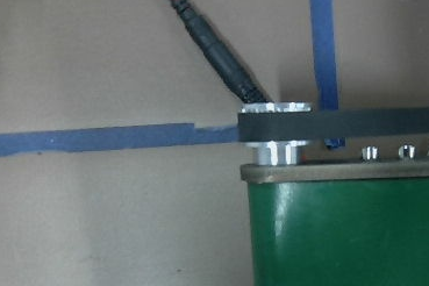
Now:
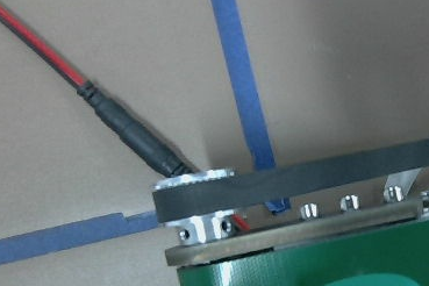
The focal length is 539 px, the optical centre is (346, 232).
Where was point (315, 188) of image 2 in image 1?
[379, 134]
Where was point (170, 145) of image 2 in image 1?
[247, 69]
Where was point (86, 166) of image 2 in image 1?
[168, 76]
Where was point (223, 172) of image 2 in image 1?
[302, 106]
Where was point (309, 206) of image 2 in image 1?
[371, 148]
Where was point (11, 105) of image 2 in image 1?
[108, 6]
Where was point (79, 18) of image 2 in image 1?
out of view
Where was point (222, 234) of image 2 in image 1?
[292, 160]
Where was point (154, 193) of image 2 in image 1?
[239, 115]
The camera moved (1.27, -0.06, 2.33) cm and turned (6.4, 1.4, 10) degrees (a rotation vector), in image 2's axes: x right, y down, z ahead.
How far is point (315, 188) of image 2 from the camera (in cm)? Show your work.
In image 1: (379, 134)
Lens distortion: small
Without the rotation = (379, 134) rotated by (-6.4, -1.4, -10) degrees = (353, 192)
Shift in x = 353 - 315 = 38 px
Pixels from centre = 353 - 346 = 7 px
Depth = (focal length × move right - pixels from centre × move ahead) / shift = (539 × 1.27 - 7 × 2.33) / 38 = (684.53 - 16.31) / 38 = 668.22 / 38 = 17.6 cm
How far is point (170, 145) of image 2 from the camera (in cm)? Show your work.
In image 1: (247, 69)
Lens distortion: small
Without the rotation = (247, 69) rotated by (-6.4, -1.4, -10) degrees = (215, 152)
Shift in x = 215 - 170 = 45 px
Pixels from centre = 215 - 346 = -131 px
Depth = (focal length × move right - pixels from centre × move ahead) / shift = (539 × 1.27 - (-131) × 2.33) / 45 = (684.53 - (-305.23)) / 45 = 989.76 / 45 = 22.0 cm
